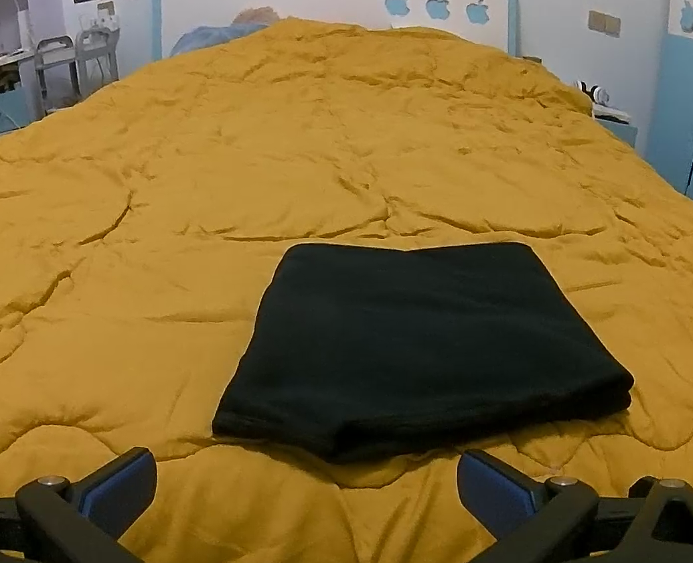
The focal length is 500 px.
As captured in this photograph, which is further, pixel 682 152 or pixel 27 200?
pixel 682 152

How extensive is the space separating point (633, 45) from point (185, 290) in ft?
7.943

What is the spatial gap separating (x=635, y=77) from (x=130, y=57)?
2.376 meters

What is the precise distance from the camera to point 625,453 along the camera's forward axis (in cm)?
24.8

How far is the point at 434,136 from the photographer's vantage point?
3.019 ft

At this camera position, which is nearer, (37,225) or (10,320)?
(10,320)

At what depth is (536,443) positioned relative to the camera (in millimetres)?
257

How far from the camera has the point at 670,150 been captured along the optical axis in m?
1.937

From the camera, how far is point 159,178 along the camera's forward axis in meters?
0.706

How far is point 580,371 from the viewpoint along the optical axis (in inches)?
10.80

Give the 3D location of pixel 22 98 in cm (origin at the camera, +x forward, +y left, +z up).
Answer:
(166.9, 132.4, 81.3)

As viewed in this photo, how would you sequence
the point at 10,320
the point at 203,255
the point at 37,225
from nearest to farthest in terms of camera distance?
the point at 10,320 → the point at 203,255 → the point at 37,225

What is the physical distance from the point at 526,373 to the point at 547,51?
2174 mm

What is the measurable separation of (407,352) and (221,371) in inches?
4.34

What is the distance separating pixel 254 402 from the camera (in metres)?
0.247

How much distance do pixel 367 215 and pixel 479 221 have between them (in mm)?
133

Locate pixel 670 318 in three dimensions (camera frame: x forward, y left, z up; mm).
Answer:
(386, -297, -25)

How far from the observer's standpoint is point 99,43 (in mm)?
1748

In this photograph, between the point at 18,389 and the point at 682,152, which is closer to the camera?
the point at 18,389

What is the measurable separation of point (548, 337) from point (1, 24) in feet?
8.560

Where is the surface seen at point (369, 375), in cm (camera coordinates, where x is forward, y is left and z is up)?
(27.2, -1.3, -5.1)

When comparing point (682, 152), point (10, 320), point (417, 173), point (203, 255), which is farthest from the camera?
point (682, 152)

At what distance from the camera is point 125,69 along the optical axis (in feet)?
6.585
